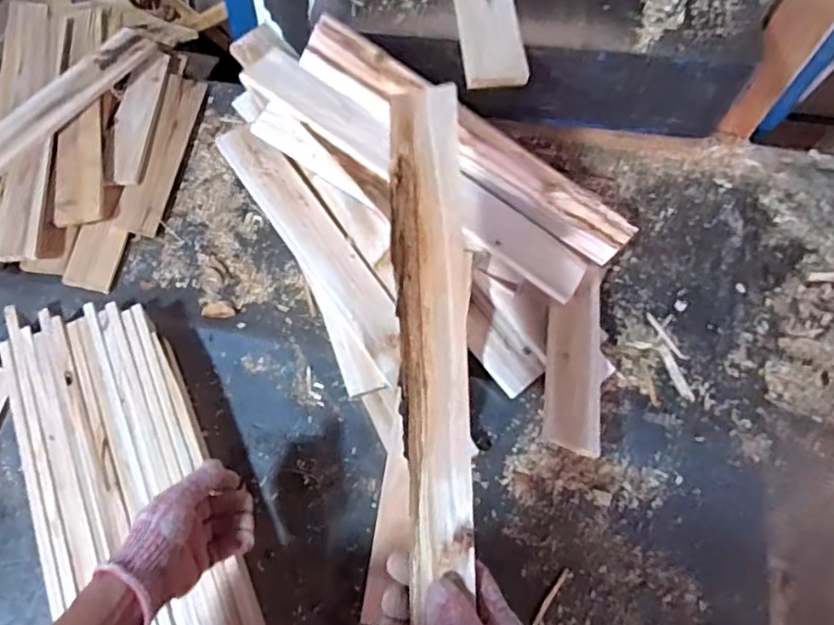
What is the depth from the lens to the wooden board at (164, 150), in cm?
98.9
